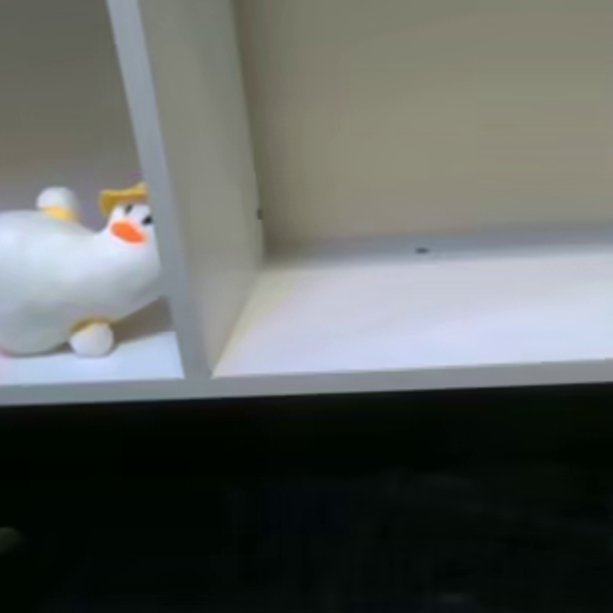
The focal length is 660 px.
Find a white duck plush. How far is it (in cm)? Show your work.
Location: (58, 278)
Edge pixels: (16, 212), (22, 353)
Size in pixels = √((22 - 16)² + (353 - 212)²) = 141 px
Real size ≈ 7.4 cm
Depth = focal length · real size / size in pixels = 660 · 7.4 / 141 = 34.6 cm
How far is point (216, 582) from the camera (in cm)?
31.9
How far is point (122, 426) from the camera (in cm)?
45.0
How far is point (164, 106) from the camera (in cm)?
28.1
